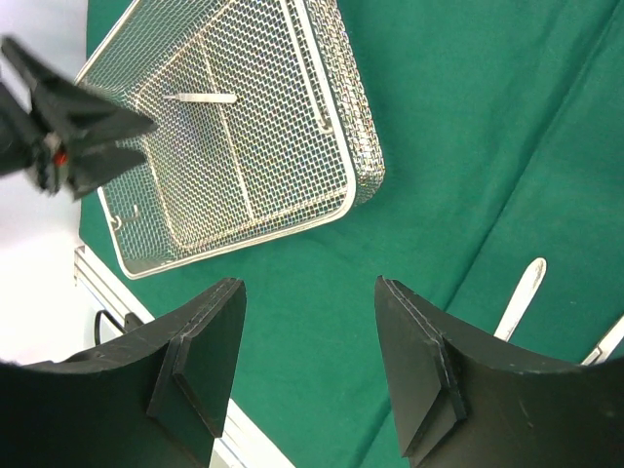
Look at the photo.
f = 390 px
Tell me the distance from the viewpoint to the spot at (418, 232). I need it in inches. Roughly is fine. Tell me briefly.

In this image, the depth of the spot at (418, 232) is roughly 12 in.

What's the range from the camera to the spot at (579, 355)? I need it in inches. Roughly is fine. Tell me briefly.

The spot at (579, 355) is at a depth of 10 in.

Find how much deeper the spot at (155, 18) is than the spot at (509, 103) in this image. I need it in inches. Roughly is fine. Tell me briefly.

Measured from the camera, the spot at (155, 18) sits behind the spot at (509, 103) by 6 in.

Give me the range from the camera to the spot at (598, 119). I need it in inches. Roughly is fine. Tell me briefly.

In camera coordinates, the spot at (598, 119) has a depth of 8 in.

